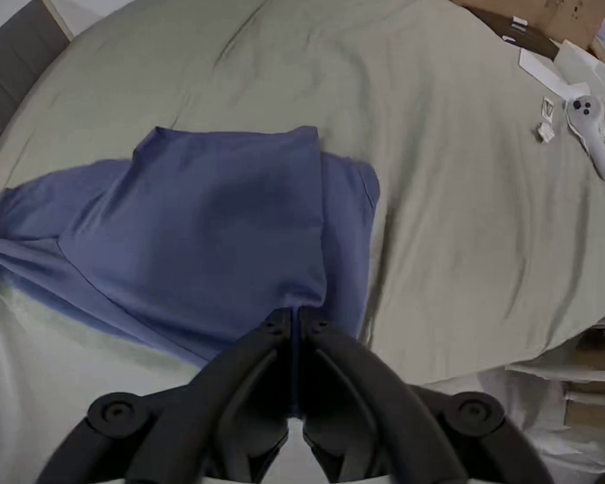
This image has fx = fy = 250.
- the surface at (348, 28) z distance from camera: 10 in.
- the surface at (234, 9) vs the surface at (466, 362) nearer: The surface at (466, 362).
- camera-to-surface at (295, 260) distance: 7 in.
- range to the surface at (289, 287): 7 in.
- the surface at (423, 129) depth estimate: 8 in.
- camera depth of the surface at (178, 297): 7 in.
